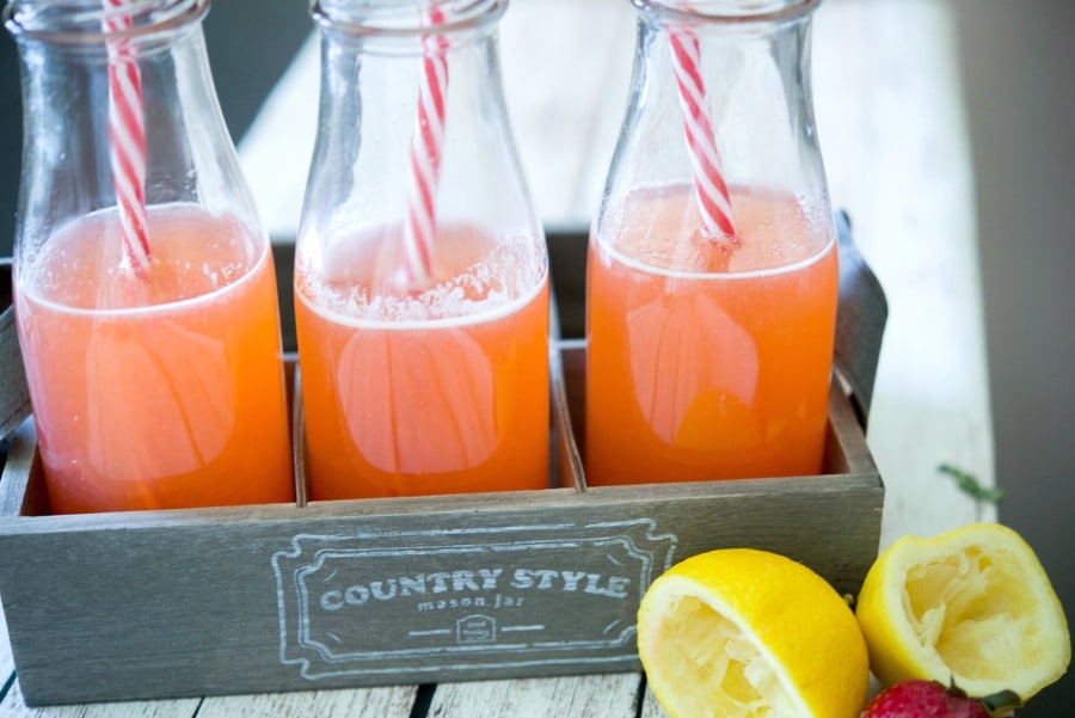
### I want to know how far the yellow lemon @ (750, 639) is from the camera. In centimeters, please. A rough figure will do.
Roughly 49 cm

